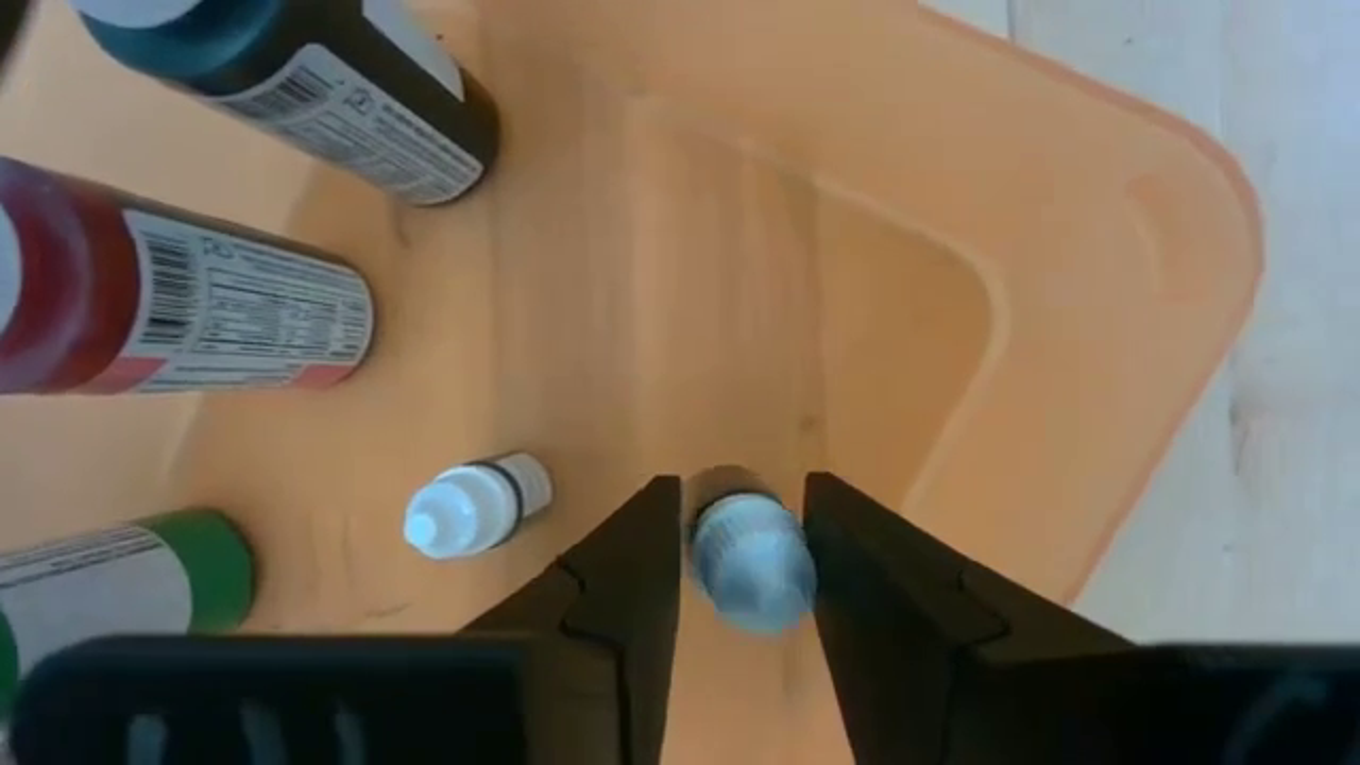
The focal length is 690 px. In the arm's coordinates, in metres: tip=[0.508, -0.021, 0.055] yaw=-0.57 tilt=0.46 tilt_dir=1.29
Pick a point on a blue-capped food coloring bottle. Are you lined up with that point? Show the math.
Blue-capped food coloring bottle: pixel (749, 562)
Where the gripper would land: (748, 509)
Offset right in the picture ≈ 0.000 m
Offset up in the picture ≈ -0.006 m
Picture right, in the arm's axes = (cos(yaw), sin(yaw)) = (cos(-0.57), sin(-0.57)) = (0.842, -0.540)
Picture up, in the arm's axes = (-sin(yaw), cos(yaw)) = (0.540, 0.842)
Move = offset right × picture right + offset up × picture up = 0.000 × (0.842, -0.540) + (-0.006) × (0.540, 0.842) = (-0.003, -0.005) m
New position = tip + move = (0.508, -0.021) + (-0.003, -0.005) = (0.505, -0.026) m
Distance to move = √((-0.003)² + (-0.005)²) = 0.006 m
Lined up (within 0.02 m)? 0.006 < 0.02, so yes
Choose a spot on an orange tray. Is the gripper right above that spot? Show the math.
Orange tray: pixel (1063, 319)
Where the gripper would land: (748, 509)
Offset right in the picture ≈ 0.068 m
Offset up in the picture ≈ 0.039 m
Picture right, in the arm's axes = (cos(yaw), sin(yaw)) = (cos(-0.57), sin(-0.57)) = (0.842, -0.540)
Picture up, in the arm's axes = (-sin(yaw), cos(yaw)) = (0.540, 0.842)
Move = offset right × picture right + offset up × picture up = 0.068 × (0.842, -0.540) + 0.039 × (0.540, 0.842) = (0.078, -0.004) m
New position = tip + move = (0.508, -0.021) + (0.078, -0.004) = (0.586, -0.025) m
Distance to move = √(0.078² + (-0.004)²) = 0.078 m
Lined up (within 0.02 m)? 0.078 ≥ 0.02, so no
